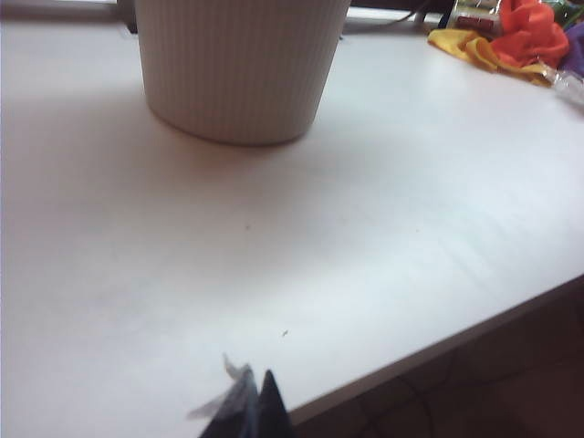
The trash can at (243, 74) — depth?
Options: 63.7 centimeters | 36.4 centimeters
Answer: 36.4 centimeters
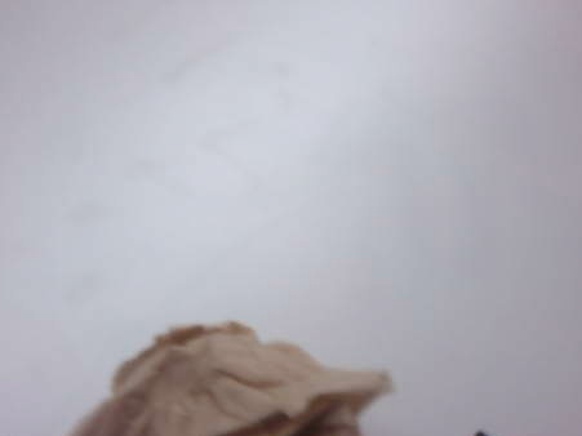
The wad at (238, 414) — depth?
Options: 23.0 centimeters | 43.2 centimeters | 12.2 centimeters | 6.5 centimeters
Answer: 12.2 centimeters
